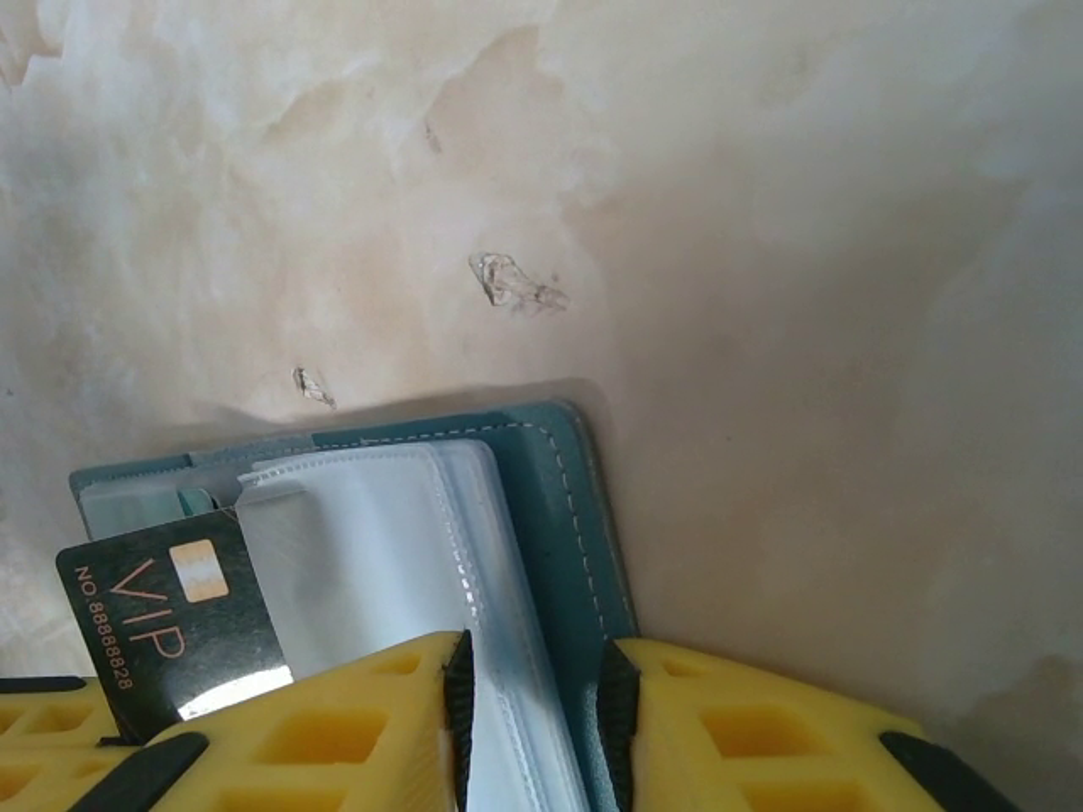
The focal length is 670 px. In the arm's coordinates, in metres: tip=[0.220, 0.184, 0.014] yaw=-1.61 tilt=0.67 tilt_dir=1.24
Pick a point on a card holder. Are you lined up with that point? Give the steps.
Card holder: pixel (562, 459)
Where the gripper would land if lowered vertically: (546, 664)
Error right in the image ≈ 0.000 m
Error up in the image ≈ 0.029 m
Image right, in the arm's axes = (cos(yaw), sin(yaw)) = (cos(-1.61), sin(-1.61)) = (-0.039, -0.999)
Image up, in the arm's axes = (-sin(yaw), cos(yaw)) = (0.999, -0.039)
Move = error right × image right + error up × image up = 0.000 × (-0.039, -0.999) + 0.029 × (0.999, -0.039) = (0.029, -0.001) m
New position = tip + move = (0.220, 0.184) + (0.029, -0.001) = (0.249, 0.183) m
Length of the move = √(0.029² + (-0.001)²) = 0.029 m
Lined up (within 0.02 m)? 0.029 ≥ 0.02, so no
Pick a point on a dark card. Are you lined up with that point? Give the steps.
Dark card: pixel (161, 613)
Where the gripper would land if lowered vertically: (546, 664)
Error right in the image ≈ -0.070 m
Error up in the image ≈ -0.007 m, after correcting for the viewing angle (in raw pixels, the point is above the landing spot)
Image right, in the arm's axes = (cos(yaw), sin(yaw)) = (cos(-1.61), sin(-1.61)) = (-0.039, -0.999)
Image up, in the arm's axes = (-sin(yaw), cos(yaw)) = (0.999, -0.039)
Move = error right × image right + error up × image up = -0.070 × (-0.039, -0.999) + (-0.007) × (0.999, -0.039) = (-0.004, 0.070) m
New position = tip + move = (0.220, 0.184) + (-0.004, 0.070) = (0.216, 0.254) m
Length of the move = √((-0.004)² + 0.070²) = 0.070 m
Lined up (within 0.02 m)? 0.070 ≥ 0.02, so no
